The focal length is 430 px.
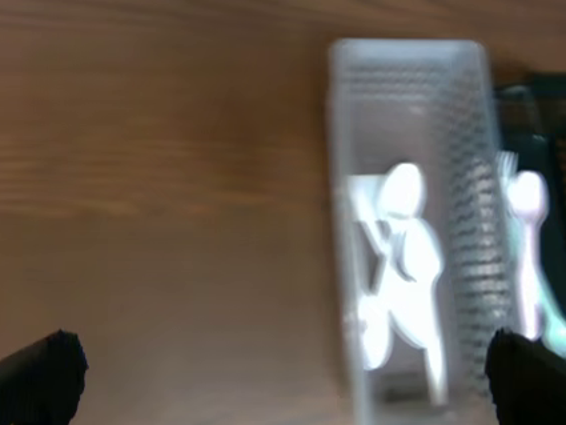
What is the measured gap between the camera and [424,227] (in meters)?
0.421

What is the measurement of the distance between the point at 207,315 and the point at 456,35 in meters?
0.393

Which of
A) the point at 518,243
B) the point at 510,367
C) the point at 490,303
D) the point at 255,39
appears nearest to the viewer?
the point at 510,367

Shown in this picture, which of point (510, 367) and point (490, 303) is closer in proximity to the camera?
point (510, 367)

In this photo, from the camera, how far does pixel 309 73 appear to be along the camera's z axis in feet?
1.459

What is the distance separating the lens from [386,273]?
410 millimetres

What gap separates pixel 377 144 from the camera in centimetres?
43.3

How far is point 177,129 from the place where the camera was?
0.422m

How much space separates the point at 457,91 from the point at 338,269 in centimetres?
19.5

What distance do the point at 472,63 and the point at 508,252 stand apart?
0.160 metres

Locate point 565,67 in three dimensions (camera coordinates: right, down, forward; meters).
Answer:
(0.312, -0.161, 0.472)

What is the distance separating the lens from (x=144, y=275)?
0.394 meters

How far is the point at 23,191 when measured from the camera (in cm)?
39.8

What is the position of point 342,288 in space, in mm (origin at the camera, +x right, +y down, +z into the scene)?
(56, 71, 406)

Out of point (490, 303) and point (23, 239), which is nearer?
point (490, 303)

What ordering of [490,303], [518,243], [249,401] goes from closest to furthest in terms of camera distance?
[490,303]
[249,401]
[518,243]

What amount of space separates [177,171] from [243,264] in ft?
0.358

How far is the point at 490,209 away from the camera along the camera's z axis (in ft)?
1.152

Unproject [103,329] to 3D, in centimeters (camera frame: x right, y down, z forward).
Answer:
(-15.9, 10.3, 38.2)

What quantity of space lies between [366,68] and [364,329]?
23.6 cm

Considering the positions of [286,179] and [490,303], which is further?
[286,179]

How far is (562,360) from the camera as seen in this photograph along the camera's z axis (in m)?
0.078

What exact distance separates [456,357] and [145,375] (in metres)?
0.280
